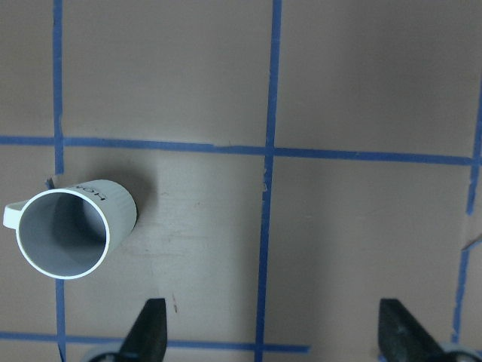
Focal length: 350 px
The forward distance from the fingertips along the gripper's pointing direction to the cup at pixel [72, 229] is 9.2 in.
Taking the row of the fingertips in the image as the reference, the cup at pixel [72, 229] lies above it.
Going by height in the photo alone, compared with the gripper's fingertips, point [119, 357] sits lower.
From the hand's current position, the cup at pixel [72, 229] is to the left.
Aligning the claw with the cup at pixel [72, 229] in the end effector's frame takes 8.2 in left and 0.9 in down.
